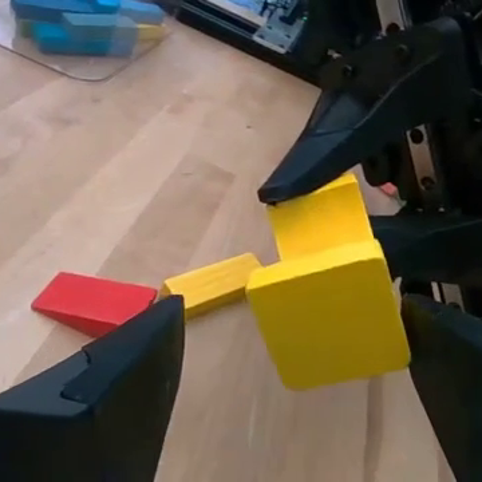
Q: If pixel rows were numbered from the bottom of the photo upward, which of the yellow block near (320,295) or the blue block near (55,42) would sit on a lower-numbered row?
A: The yellow block.
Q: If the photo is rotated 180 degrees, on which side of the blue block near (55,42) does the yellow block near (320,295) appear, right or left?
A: Left.
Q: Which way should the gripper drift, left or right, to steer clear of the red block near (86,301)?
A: Right.
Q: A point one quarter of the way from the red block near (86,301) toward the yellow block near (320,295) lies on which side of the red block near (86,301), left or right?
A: Right.
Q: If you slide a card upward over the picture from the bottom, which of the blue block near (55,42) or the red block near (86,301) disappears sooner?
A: The red block.
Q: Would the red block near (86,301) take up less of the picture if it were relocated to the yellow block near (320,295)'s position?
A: No.
